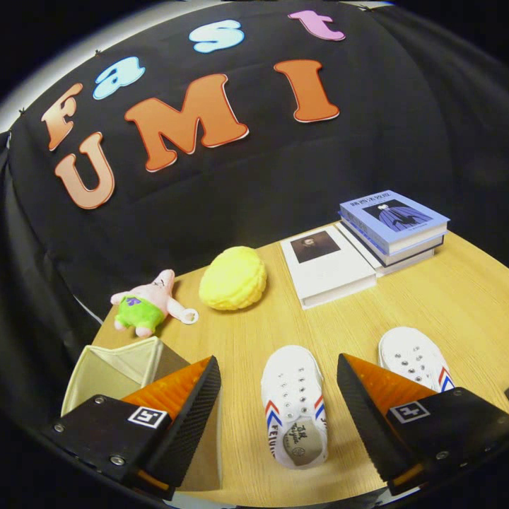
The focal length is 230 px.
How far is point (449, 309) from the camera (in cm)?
31.0
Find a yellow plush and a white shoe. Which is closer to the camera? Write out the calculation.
Yellow plush: at (234, 280), depth ≈ 44.5 cm
White shoe: at (290, 379), depth ≈ 26.2 cm
Compare the depths: 26.2 < 44.5
Answer: white shoe
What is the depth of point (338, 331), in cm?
36.7
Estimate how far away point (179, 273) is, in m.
0.868
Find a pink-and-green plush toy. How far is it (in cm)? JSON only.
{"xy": [146, 302], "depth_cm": 48.1}
